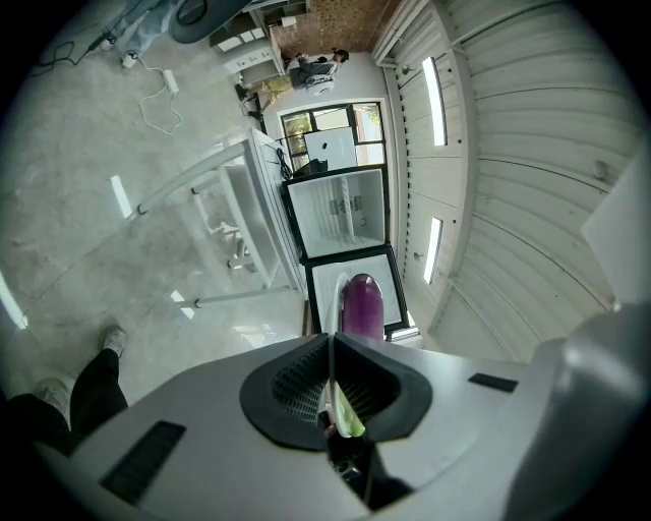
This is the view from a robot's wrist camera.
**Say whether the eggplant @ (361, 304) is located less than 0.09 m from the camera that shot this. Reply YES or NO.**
NO

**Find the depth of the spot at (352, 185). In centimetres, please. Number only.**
83.1

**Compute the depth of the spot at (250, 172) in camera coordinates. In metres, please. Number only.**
0.498

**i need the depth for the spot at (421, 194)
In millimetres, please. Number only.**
2759

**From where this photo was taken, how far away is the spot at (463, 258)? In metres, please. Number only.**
1.965

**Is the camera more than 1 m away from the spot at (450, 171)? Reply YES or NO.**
YES

